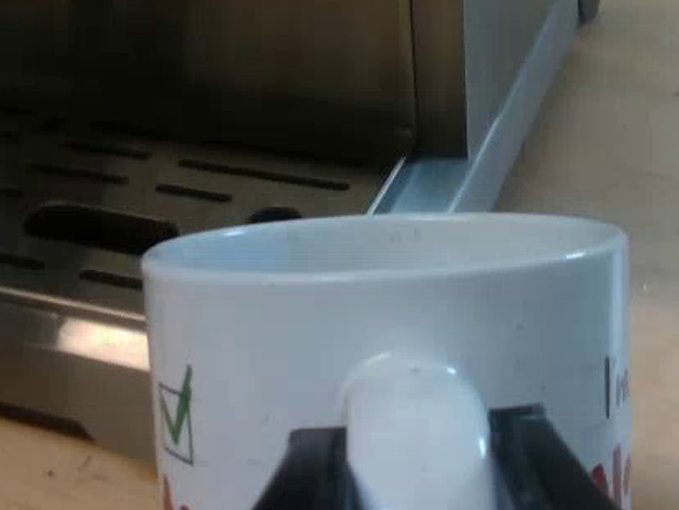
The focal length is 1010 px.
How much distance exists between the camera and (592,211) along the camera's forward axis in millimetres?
422

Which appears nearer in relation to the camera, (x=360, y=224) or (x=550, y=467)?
(x=550, y=467)

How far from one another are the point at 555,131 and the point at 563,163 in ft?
0.08

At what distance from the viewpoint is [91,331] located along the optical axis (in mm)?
315

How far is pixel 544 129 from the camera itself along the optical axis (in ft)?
1.55

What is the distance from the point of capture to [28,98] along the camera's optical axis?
422mm

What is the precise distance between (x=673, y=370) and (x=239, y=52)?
19.4cm

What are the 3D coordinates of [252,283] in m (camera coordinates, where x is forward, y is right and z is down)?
(0.140, -0.012, 0.004)

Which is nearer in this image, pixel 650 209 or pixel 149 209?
pixel 149 209

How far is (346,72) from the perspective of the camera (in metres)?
0.36

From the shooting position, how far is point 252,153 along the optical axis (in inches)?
14.92

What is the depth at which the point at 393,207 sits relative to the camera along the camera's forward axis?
347 mm

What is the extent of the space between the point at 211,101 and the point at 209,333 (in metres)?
0.26

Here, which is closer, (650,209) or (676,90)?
(650,209)

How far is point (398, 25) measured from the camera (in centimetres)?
34.6

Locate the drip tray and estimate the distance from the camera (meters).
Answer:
(113, 230), 0.358 meters

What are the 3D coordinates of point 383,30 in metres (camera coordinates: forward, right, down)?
(0.350, 0.015, -0.077)

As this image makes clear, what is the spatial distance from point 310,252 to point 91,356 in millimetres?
128
